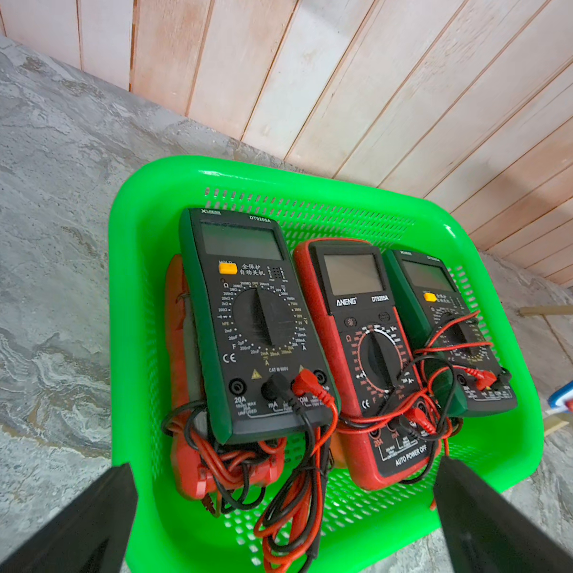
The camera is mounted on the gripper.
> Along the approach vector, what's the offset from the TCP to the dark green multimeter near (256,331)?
11.0 centimetres
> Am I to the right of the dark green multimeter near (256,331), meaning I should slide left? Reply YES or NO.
YES
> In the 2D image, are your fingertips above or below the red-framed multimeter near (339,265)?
below
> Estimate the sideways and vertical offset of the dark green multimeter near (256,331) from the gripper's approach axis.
left by 1.8 centimetres and down by 2.5 centimetres
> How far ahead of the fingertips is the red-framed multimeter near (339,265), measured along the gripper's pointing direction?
18.8 centimetres
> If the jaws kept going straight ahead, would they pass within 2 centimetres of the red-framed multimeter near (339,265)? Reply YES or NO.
NO
